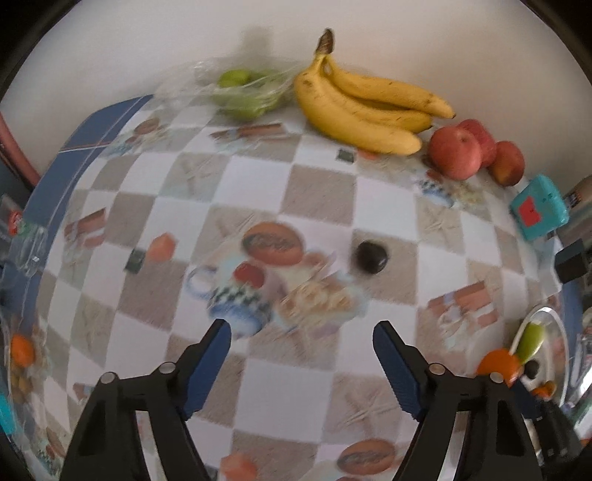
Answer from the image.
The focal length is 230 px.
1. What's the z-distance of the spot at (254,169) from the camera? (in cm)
Looks like 21.3 cm.
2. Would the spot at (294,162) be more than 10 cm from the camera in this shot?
Yep
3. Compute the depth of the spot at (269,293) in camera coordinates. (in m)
Somewhere near 0.173 m.
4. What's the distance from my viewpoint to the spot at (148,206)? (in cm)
Close to 19.3 cm.
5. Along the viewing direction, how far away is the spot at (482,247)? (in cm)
Roughly 20.2 cm.
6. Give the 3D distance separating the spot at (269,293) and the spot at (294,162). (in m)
About 0.136 m.
